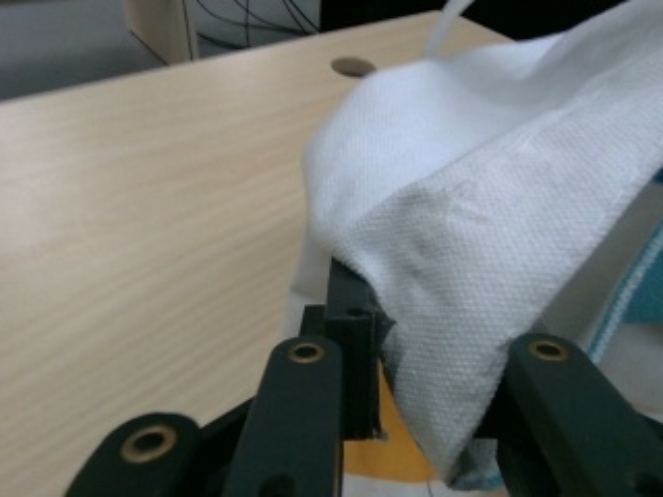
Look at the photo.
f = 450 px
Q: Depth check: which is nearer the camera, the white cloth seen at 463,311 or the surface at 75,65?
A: The white cloth seen at 463,311
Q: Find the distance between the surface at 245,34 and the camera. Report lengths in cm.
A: Approximately 204.5 centimeters
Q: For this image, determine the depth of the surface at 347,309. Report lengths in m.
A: Approximately 0.081 meters
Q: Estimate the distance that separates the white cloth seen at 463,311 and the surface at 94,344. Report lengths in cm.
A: Approximately 21.3 centimeters
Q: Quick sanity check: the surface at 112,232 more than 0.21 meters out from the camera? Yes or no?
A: Yes
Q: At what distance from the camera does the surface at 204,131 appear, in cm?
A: Approximately 37.2 centimeters
